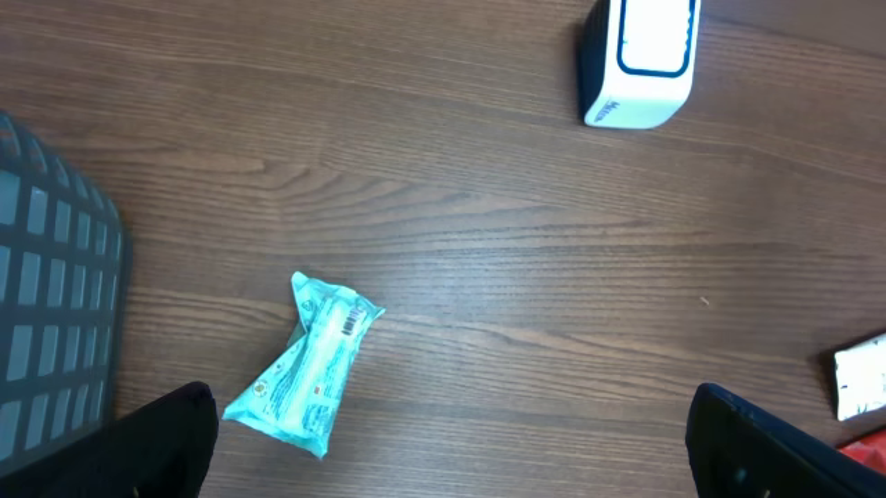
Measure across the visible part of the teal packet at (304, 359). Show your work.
Actual size ~ 12.2 cm
Edges: (273, 436), (336, 285)
Size in the image = sqrt((336 - 273)**2 + (436 - 285)**2) = 164 px
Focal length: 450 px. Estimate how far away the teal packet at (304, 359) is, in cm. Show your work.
Distance from the camera = focal length * actual size / size in the image = 450 * 12.2 / 164 = 33.5 cm
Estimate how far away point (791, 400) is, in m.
0.444
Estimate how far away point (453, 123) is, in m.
0.436
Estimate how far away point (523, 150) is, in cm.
44.3
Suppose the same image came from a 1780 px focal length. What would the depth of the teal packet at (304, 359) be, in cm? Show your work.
Distance from the camera = focal length * actual size / size in the image = 1780 * 12.2 / 164 = 132.4 cm
